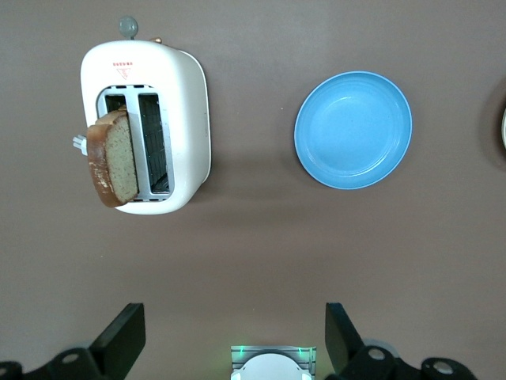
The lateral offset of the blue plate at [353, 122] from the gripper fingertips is 180 mm right.
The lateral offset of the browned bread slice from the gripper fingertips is 150 mm left.
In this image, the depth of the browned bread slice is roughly 340 mm.
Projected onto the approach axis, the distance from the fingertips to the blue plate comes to 382 mm.
